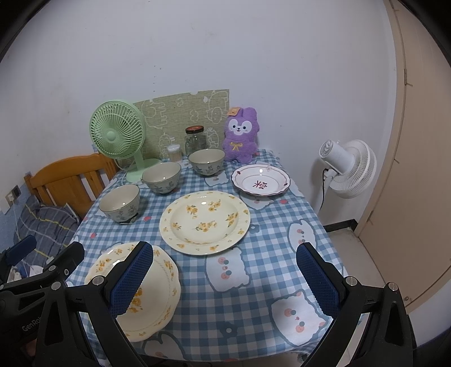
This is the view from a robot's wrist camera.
Which one is less deep in the scene, the small maroon-trimmed plate @ <261, 180> or the tablecloth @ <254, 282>? Use a full sentence.
Looking at the small maroon-trimmed plate @ <261, 180> and the tablecloth, the camera sits closer to the tablecloth.
Let me know the depth of the purple toy. Use a full sentence.
The purple toy lies at roughly 24.3 inches from the camera.
Let's figure out how wide the purple toy is. Use a full sentence.
For the purple toy, the width is 5.0 inches.
I need the width of the round yellow-flowered plate @ <205, 222>. Use a full sentence.
Side to side, the width of the round yellow-flowered plate @ <205, 222> is about 7.9 inches.
